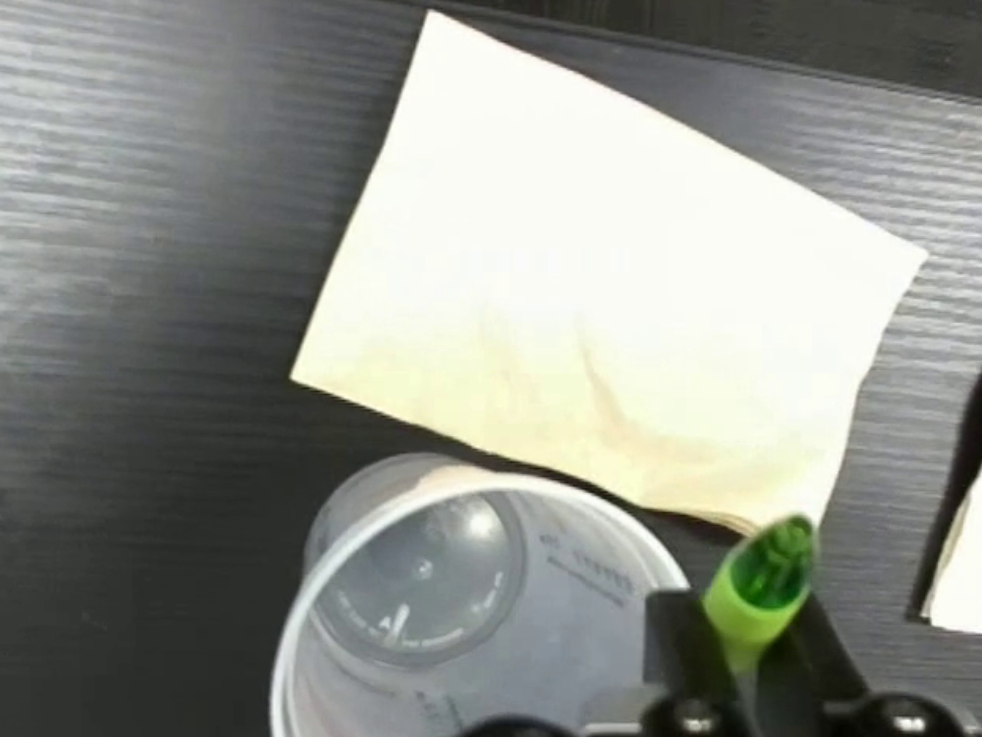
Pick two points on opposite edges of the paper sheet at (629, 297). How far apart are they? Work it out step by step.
True size ≈ 16.0 cm
Opposite edges: (363, 195), (858, 386)
Size in pixels = √((858 − 363)² + (386 − 195)²) = 531 px
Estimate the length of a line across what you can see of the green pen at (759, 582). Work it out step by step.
True size ≈ 1.2 cm
Opposite edges: (728, 554), (794, 614)
Size in pixels = √((794 − 728)² + (614 − 554)²) = 89 px
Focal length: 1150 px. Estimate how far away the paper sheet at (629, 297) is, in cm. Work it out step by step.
Depth = focal length × true size / size in pixels = 1150 × 16.0 / 531 = 34.7 cm
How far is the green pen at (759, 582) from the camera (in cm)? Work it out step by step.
Depth = focal length × true size / size in pixels = 1150 × 1.2 / 89 = 15.5 cm
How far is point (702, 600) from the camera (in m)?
0.161
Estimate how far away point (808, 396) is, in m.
0.353
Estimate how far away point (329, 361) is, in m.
0.320
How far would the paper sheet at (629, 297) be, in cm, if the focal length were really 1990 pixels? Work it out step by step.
Depth = focal length × true size / size in pixels = 1990 × 16.0 / 531 = 60.0 cm
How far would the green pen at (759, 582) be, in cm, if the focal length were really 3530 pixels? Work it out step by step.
Depth = focal length × true size / size in pixels = 3530 × 1.2 / 89 = 47.6 cm
